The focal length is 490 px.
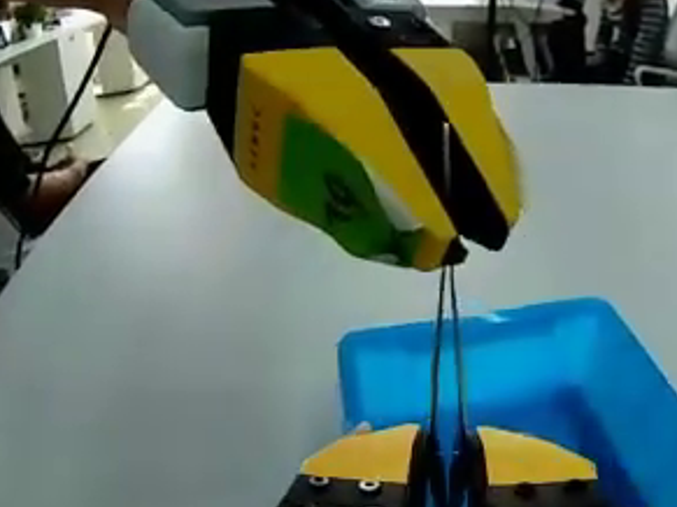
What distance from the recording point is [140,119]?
3190 millimetres

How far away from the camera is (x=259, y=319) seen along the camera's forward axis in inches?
11.47

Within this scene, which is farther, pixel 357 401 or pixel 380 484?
pixel 357 401

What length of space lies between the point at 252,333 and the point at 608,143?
0.435m

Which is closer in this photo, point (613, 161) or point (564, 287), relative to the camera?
point (564, 287)

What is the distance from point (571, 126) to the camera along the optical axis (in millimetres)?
528

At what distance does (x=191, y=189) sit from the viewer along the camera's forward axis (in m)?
0.448

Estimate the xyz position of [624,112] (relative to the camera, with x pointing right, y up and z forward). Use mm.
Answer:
(386, 192, 570)

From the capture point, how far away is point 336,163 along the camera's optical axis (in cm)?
7.8

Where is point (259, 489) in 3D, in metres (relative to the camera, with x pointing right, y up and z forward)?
(-0.039, -0.102, 0.196)

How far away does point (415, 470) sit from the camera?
3.55 inches

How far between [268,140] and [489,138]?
0.042 metres

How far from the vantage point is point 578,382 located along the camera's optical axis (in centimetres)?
21.1

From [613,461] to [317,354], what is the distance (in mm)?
158

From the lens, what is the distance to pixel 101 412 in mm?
234

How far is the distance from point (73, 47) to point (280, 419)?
11.771 ft

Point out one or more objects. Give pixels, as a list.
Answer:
- tweezers [443,338]

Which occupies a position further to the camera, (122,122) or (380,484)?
(122,122)
